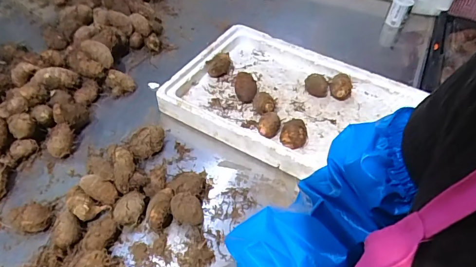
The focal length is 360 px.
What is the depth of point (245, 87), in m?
0.701
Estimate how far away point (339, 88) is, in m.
0.721
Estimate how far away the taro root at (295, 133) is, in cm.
62.5
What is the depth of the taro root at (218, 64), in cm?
75.3
